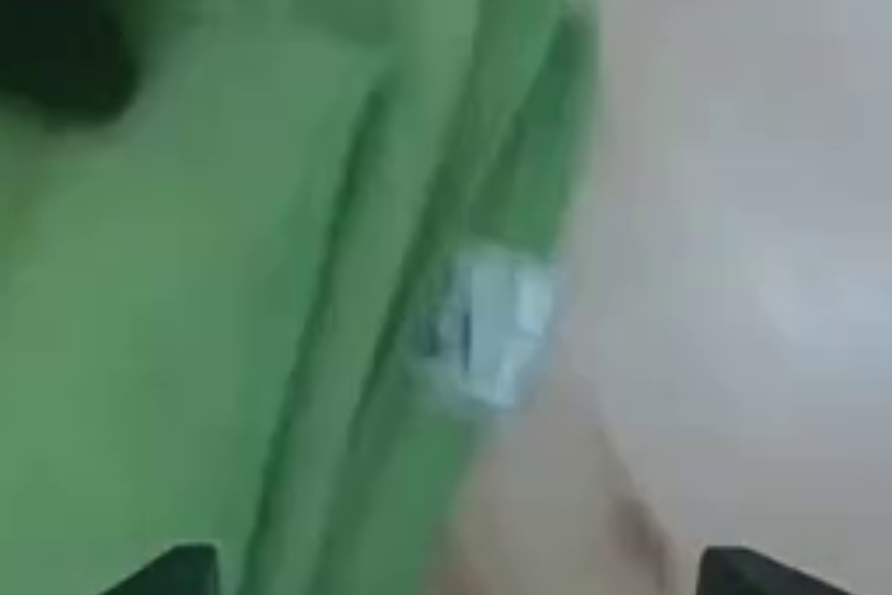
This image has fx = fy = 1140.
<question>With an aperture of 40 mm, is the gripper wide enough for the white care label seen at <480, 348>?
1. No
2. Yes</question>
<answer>2.</answer>
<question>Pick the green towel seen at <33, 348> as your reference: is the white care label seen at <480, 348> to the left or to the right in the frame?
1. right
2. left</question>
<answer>1.</answer>
